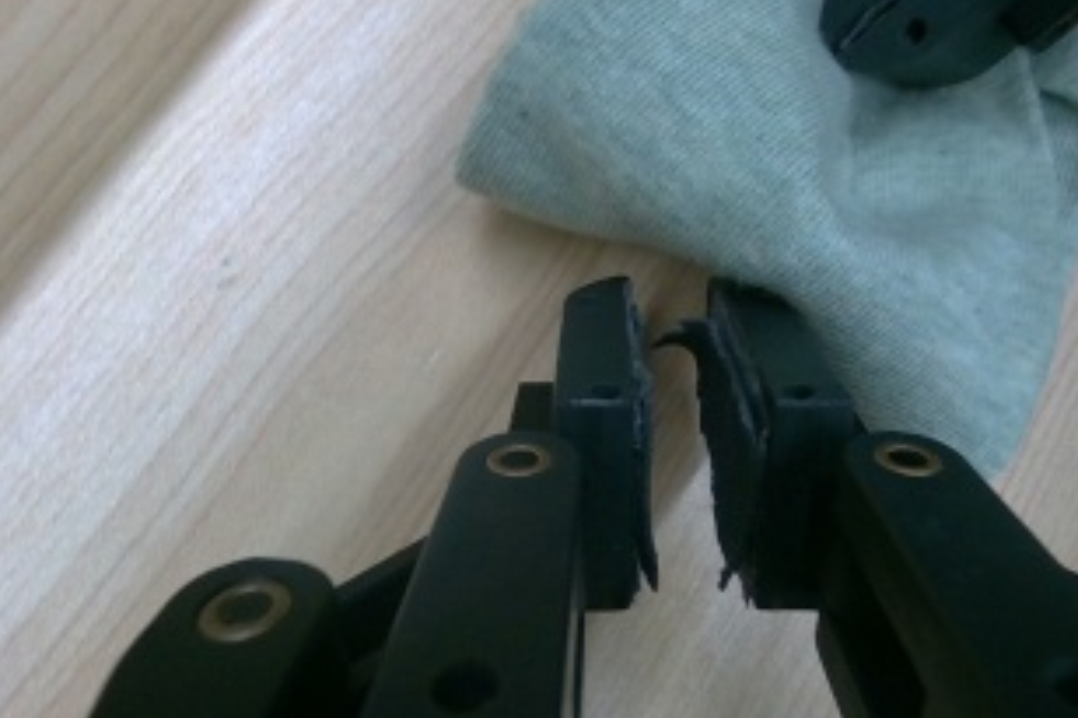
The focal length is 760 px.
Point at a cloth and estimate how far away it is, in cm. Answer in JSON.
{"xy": [680, 134], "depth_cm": 8.4}
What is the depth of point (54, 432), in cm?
10.1
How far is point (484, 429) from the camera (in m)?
0.110
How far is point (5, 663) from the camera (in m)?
0.097
